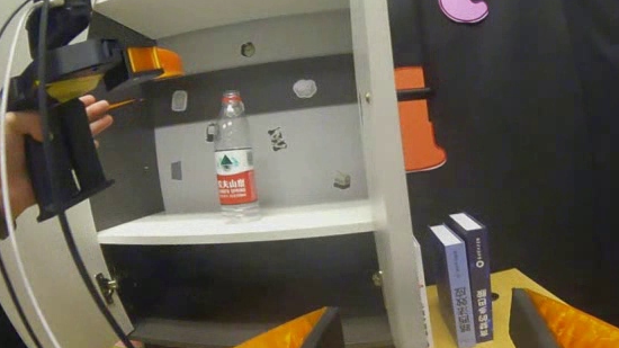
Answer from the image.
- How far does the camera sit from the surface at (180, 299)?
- 30.1 inches
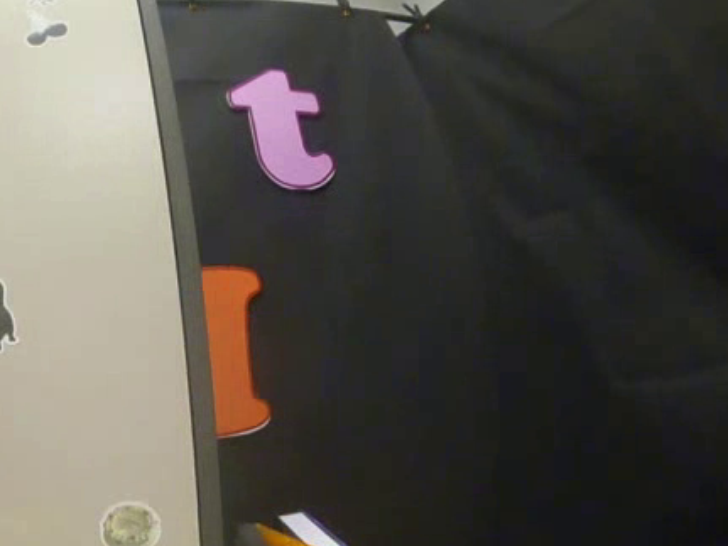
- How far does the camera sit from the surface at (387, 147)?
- 44.2 inches
